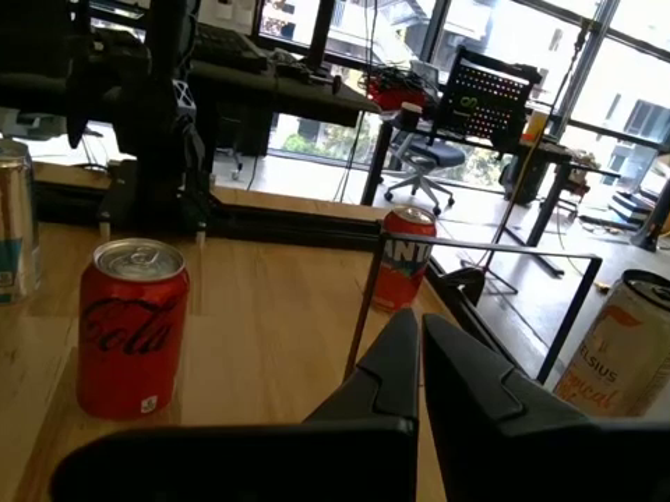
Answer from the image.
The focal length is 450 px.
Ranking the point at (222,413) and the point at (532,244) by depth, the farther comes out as the point at (532,244).
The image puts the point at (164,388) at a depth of 34.5 centimetres.
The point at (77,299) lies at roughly 46.0 centimetres from the camera.
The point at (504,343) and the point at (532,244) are 309.5 centimetres apart.
